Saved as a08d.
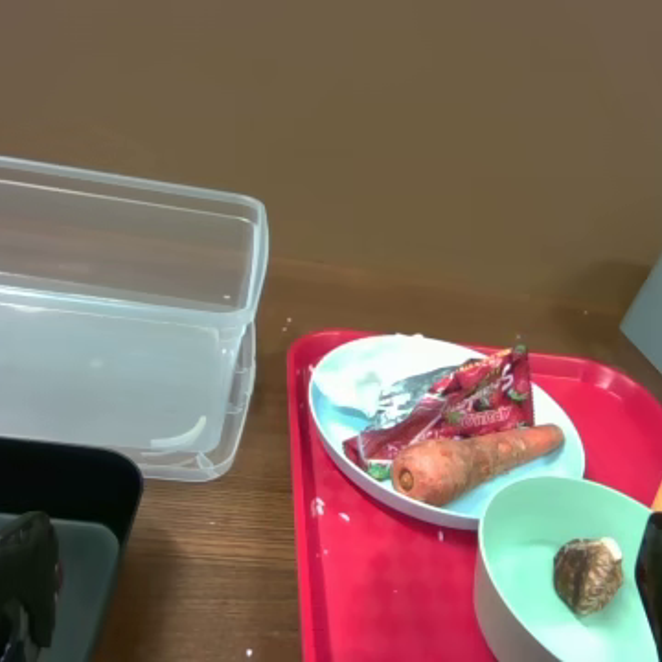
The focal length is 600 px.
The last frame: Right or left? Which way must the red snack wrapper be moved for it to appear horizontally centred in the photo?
left

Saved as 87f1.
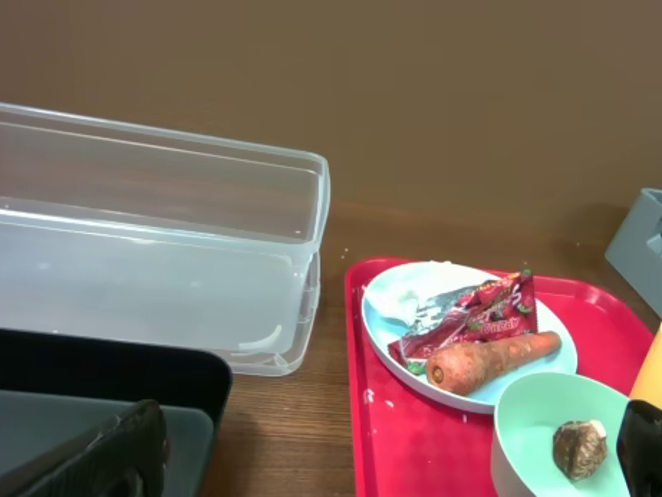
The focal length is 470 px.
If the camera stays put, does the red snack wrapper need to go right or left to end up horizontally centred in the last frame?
left

